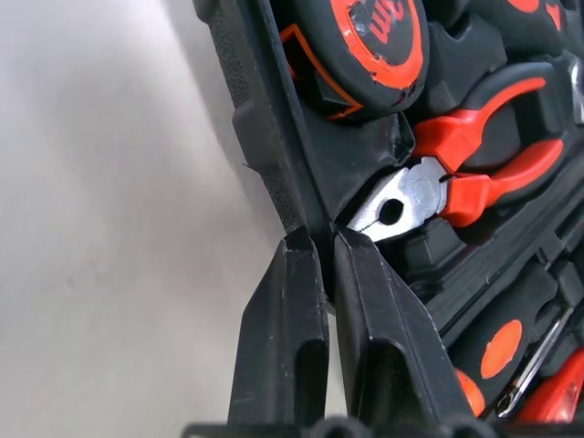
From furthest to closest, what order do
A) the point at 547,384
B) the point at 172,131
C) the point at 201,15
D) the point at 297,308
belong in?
1. the point at 547,384
2. the point at 172,131
3. the point at 201,15
4. the point at 297,308

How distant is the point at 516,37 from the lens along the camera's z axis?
0.14 metres

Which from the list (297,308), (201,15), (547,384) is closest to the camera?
(297,308)

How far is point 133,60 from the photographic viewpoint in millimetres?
103

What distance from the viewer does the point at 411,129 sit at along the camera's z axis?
0.388 feet

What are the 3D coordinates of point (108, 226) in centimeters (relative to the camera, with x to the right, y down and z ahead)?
(-5.1, 0.1, 10.0)

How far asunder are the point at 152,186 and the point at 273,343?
0.07 metres

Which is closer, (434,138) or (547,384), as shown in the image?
(434,138)

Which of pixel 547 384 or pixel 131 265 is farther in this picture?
pixel 547 384

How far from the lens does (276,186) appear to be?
0.315 ft

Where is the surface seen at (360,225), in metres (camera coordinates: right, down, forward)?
(0.019, 0.001, 0.101)

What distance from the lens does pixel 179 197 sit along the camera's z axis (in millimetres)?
109

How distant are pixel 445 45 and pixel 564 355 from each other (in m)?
0.16

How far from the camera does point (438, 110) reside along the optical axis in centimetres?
12.0

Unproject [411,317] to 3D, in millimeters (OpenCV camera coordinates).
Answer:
(22, 17, 65)

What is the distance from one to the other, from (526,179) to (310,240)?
0.344 feet

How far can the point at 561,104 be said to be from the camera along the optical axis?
151 millimetres

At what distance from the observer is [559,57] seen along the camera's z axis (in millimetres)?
154

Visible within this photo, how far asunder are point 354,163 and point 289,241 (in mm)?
36

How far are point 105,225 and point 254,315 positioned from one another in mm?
58

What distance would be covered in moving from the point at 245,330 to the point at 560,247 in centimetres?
17.1

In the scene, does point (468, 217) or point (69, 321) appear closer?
point (69, 321)

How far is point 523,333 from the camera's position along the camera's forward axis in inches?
5.91
